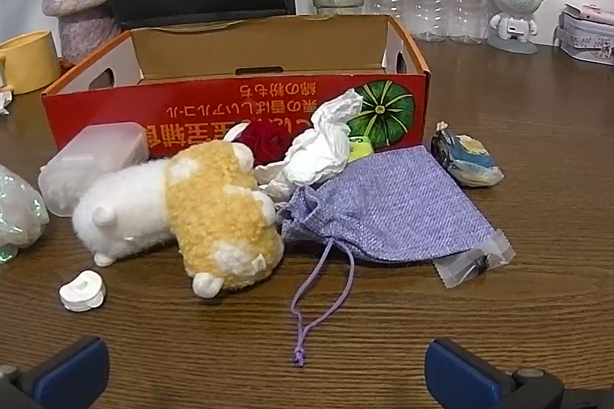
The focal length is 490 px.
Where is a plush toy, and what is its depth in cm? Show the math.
Pixel: (221, 222)
Edge pixels: (173, 233), (268, 198)
Span in pixels = sqrt((268 - 173)^2 + (233 - 198)^2) = 101 px
Actual span: about 5.6 cm
Distance = focal length * actual span / span in pixels = 490 * 5.6 / 101 = 27.2 cm
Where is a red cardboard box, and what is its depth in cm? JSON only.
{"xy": [189, 84], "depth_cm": 37.3}
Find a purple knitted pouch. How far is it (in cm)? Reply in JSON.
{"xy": [392, 207], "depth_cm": 31.1}
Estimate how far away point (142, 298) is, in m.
0.281
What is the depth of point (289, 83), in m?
0.365
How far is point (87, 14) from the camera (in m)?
0.680
